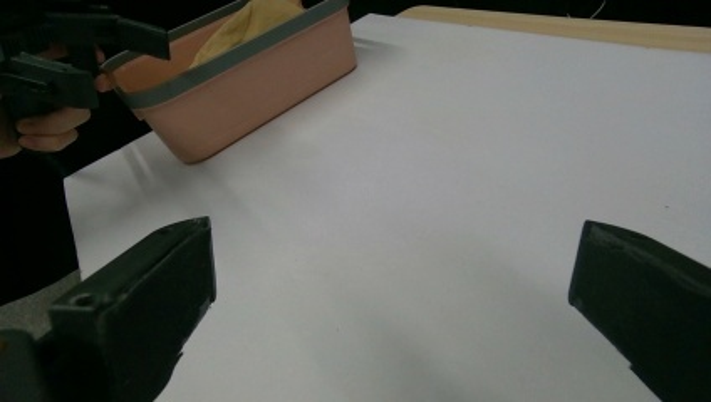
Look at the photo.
how far is it point (651, 49) to the cloth located at (238, 20)
Answer in a sentence. -> As the crow flies, point (651, 49) to the cloth located at (238, 20) is 18.5 inches.
Camera distance of the basin located at (252, 79)? Answer in a sentence. -> The z-distance from the camera to the basin located at (252, 79) is 14.8 inches.
Point (651, 49) — depth? Tell me briefly. -> The image puts point (651, 49) at a depth of 12.8 inches.
